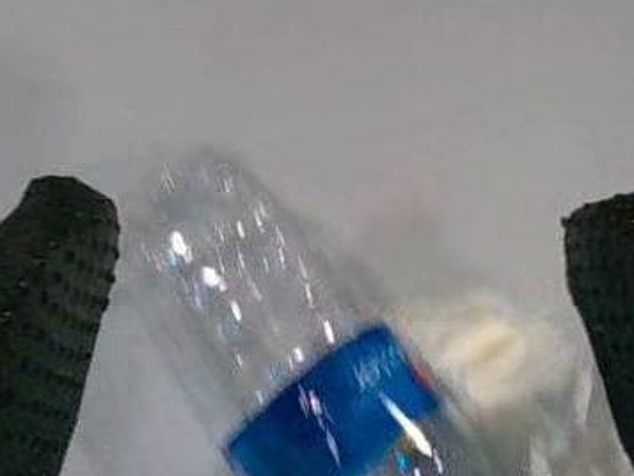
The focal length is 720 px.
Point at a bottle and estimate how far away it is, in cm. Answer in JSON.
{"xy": [352, 455], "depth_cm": 14.6}
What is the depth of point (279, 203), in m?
0.251
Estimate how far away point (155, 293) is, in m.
0.222
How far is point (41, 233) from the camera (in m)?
0.083
